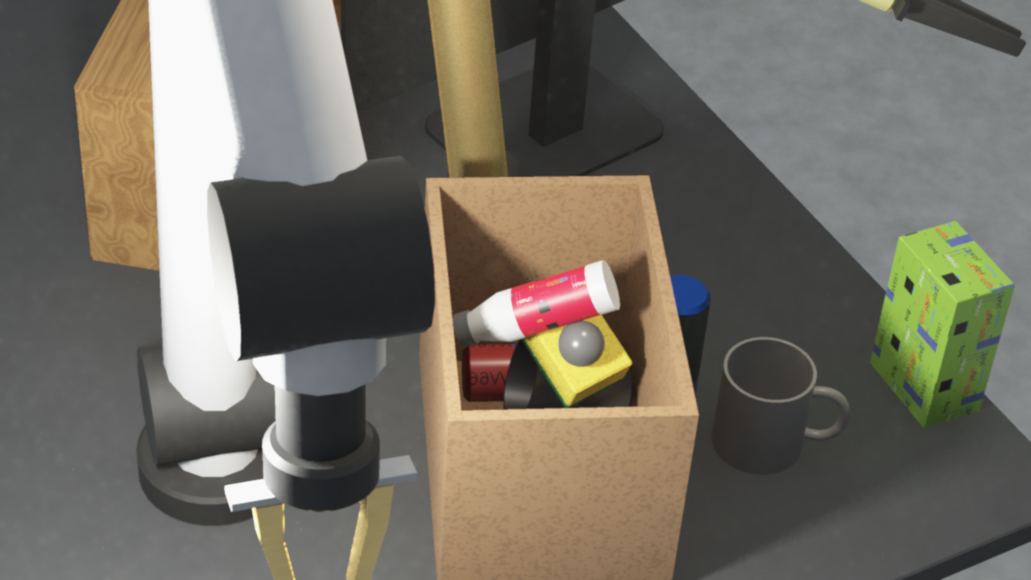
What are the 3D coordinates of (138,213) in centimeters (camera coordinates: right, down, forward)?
(-36.4, -7.4, 212.1)

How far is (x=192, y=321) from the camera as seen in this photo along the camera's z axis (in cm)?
177.0

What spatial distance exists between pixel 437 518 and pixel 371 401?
209 mm

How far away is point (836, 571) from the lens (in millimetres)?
1929

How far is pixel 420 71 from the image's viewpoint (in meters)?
2.175

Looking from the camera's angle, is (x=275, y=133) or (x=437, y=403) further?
(x=437, y=403)

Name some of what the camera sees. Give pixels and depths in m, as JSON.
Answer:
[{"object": "ball", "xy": [581, 344], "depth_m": 1.866}, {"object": "box", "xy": [941, 323], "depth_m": 1.990}]

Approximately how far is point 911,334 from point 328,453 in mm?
864

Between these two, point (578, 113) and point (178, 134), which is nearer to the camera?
point (178, 134)

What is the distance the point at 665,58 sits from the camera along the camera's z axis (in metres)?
3.573

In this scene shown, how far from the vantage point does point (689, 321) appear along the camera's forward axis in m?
1.977

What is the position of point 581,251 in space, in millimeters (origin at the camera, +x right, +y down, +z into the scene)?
(60, -35, 2012)

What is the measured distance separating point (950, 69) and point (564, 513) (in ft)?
6.486

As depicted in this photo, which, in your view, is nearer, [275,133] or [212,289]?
[275,133]

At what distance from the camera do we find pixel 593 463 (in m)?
1.779

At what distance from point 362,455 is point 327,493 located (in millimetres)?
32

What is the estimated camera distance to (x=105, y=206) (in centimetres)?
212.3

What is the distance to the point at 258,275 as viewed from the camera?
122.1cm
